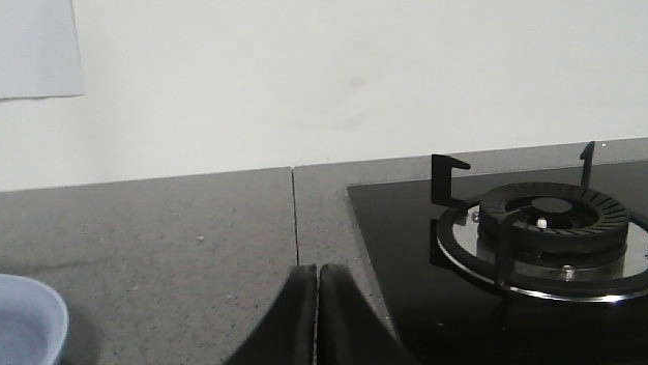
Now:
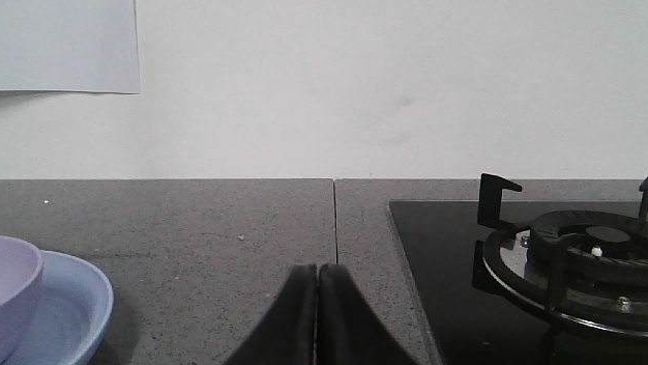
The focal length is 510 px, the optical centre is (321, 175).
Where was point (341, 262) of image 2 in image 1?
[300, 255]
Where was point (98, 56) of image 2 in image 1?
[35, 60]
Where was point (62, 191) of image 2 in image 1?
[12, 203]
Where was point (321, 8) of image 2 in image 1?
out of view
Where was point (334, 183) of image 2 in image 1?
[293, 171]
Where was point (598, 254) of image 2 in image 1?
[543, 226]
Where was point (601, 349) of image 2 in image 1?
[548, 319]
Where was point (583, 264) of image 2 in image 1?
[528, 238]
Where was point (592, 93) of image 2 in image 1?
[535, 63]
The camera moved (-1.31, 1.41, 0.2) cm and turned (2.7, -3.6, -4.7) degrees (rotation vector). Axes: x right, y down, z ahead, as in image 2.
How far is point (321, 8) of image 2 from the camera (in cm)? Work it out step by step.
Same point in image 1: out of view, so can't triangulate
Depth by eye ≈ 62.1 cm
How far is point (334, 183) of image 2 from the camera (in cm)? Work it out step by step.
Same point in image 1: (293, 171)
Lens distortion: small
With the camera's turn undone = (293, 171) rotated by (-2.7, 3.6, 4.7) degrees = (324, 194)
Parallax in y = 194 - 183 = 11 px
Pixels from centre = 194 - 175 = 19 px
Depth = (focal length × move down - pixels from centre × move ahead) / parallax = (510 × 1.41 - 19 × 0.2) / 11 = (719.1 - 3.8) / 11 = 715.3 / 11 = 65.0 cm
